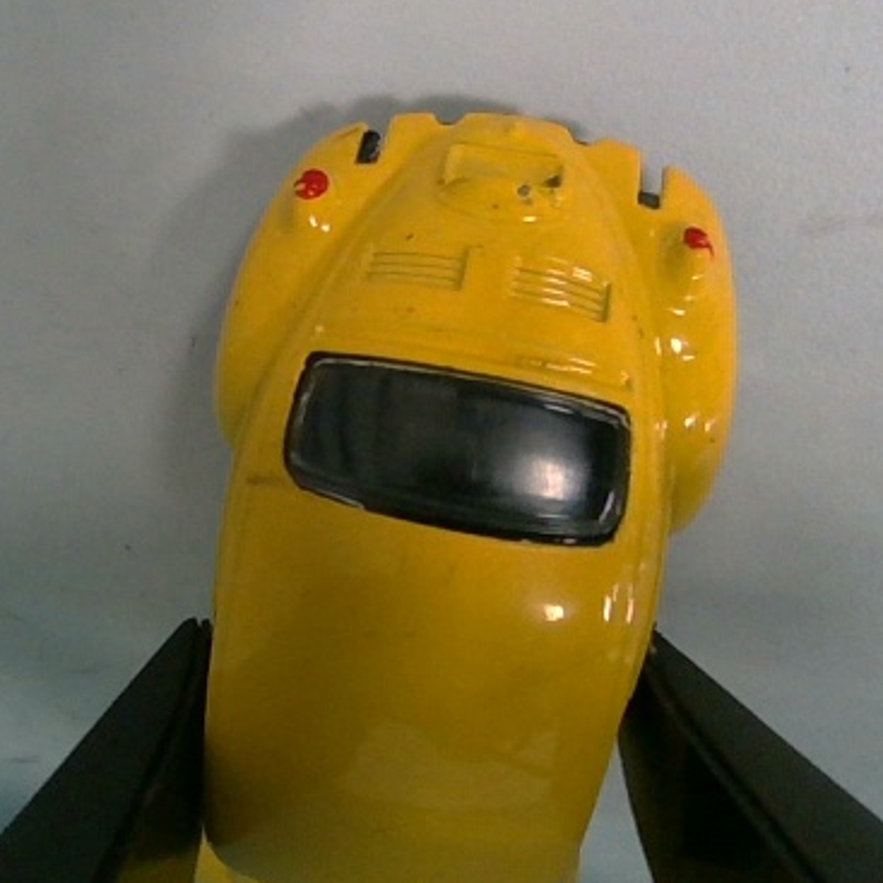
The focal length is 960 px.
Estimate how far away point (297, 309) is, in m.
0.086
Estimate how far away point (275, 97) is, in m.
0.097
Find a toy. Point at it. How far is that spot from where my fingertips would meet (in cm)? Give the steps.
Where the fingertips would meet: at (393, 625), depth: about 10.2 cm
Toy: at (479, 347), depth: about 7.6 cm
Ahead = object depth - fingertip depth = 7.6 - 10.2 = -2.6 cm
Right of the fingertips: about 0.5 cm
Down from the fingertips: about -2.7 cm
Total distance = sqrt(ahead^2 + right^2 + down^2) = sqrt((-2.6)^2 + 0.5^2 + (-2.7)^2) = 3.8 cm
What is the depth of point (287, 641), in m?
0.079
